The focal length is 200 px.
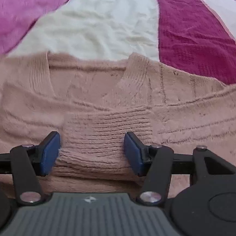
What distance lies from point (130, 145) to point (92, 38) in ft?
1.007

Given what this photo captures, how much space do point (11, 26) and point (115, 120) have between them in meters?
0.436

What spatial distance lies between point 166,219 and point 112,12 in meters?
0.517

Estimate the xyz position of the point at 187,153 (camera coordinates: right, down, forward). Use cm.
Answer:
(6.7, 3.5, 18.6)

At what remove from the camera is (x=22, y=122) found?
193 millimetres

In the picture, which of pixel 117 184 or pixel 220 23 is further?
pixel 220 23

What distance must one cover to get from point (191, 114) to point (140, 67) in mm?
107

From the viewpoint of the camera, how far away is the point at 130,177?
138mm

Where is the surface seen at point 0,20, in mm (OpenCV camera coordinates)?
(-326, -266, 449)

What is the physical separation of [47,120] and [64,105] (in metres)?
0.029

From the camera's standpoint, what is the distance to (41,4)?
0.546 m

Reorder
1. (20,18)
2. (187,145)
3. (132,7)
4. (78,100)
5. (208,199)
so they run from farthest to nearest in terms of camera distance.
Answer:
(132,7)
(20,18)
(78,100)
(187,145)
(208,199)

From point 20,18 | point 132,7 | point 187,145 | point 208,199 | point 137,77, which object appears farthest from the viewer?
point 132,7

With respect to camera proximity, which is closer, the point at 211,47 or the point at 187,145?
the point at 187,145

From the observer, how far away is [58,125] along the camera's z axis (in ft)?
0.638

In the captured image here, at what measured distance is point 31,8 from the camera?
1.710 feet

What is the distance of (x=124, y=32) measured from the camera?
1.291 ft

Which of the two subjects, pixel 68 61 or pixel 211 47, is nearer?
pixel 68 61

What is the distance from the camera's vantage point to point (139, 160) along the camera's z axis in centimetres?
10.6

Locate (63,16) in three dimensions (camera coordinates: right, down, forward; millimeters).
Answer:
(-132, -251, 446)

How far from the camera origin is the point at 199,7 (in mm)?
551

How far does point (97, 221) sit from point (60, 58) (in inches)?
11.43

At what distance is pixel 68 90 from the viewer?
0.860 ft
